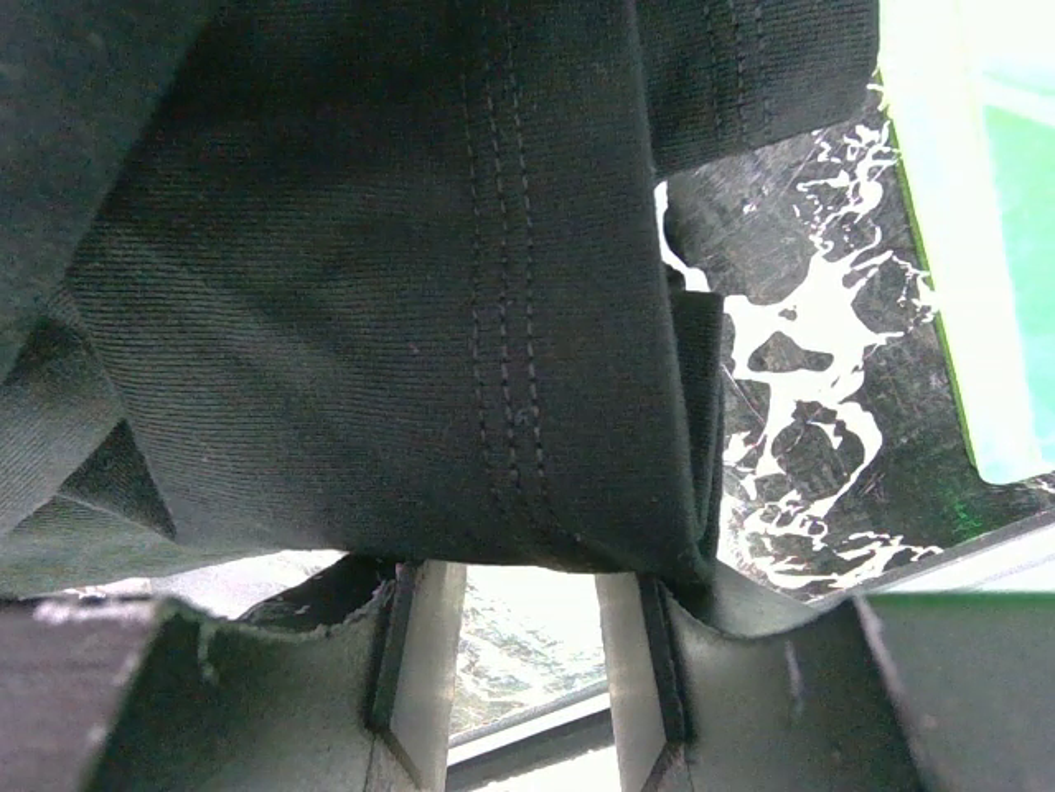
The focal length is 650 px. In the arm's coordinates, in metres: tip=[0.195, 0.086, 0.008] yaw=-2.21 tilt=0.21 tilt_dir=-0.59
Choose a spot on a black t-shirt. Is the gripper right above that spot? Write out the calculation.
Black t-shirt: at (414, 297)
Going straight down, the gripper lands at: (526, 476)
Error right in the image: about -0.012 m
Error up in the image: about 0.068 m
Image right, in the arm's axes = (cos(yaw), sin(yaw)) = (cos(-2.21), sin(-2.21)) = (-0.597, -0.803)
Image up, in the arm's axes = (-sin(yaw), cos(yaw)) = (0.803, -0.597)
Move = error right * image right + error up * image up = -0.012 * (-0.597, -0.803) + 0.068 * (0.803, -0.597) = (0.062, -0.031) m
Goal = tip + move = (0.195, 0.086) + (0.062, -0.031) = (0.257, 0.055) m
Distance to move = sqrt(0.062^2 + (-0.031)^2) = 0.069 m
Lined up (within 0.02 m)? 0.069 >= 0.02, so no
